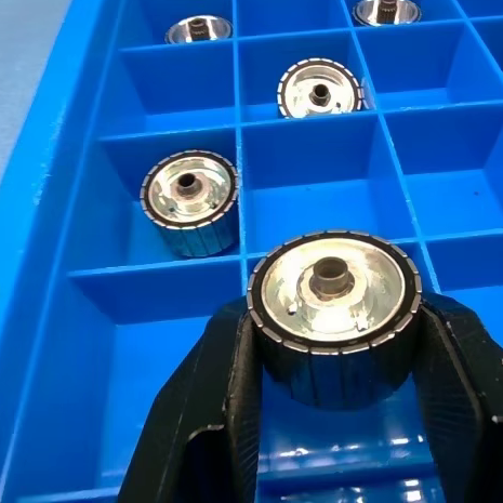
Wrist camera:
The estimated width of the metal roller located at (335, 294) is 1.3 inches.
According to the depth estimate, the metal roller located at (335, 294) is 3.7 inches from the camera.
